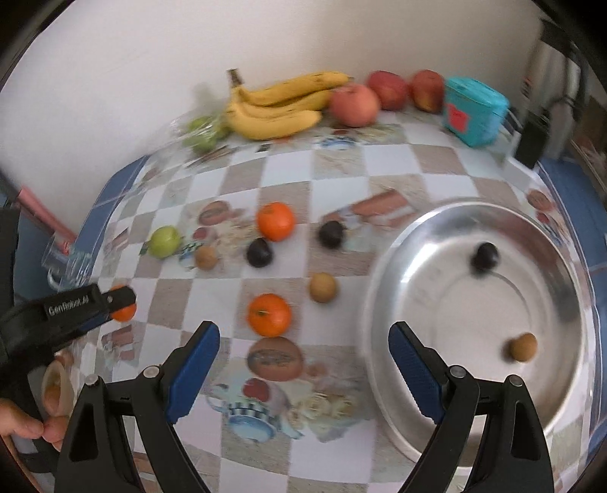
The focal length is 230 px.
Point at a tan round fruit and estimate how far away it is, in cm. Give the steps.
Location: (323, 286)
Edges: (323, 272), (323, 302)
Size in the image = 302 - 272 = 30 px
True size: about 2.5 cm
Depth = focal length * true size / size in the image = 230 * 2.5 / 30 = 19.2 cm
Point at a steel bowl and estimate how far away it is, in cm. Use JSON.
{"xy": [424, 283], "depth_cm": 18.3}
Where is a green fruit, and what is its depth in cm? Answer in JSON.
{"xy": [165, 240], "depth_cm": 25.4}
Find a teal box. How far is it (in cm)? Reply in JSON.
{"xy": [475, 110], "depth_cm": 19.0}
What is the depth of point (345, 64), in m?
0.315
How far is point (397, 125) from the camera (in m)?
0.288
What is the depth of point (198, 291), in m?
0.241
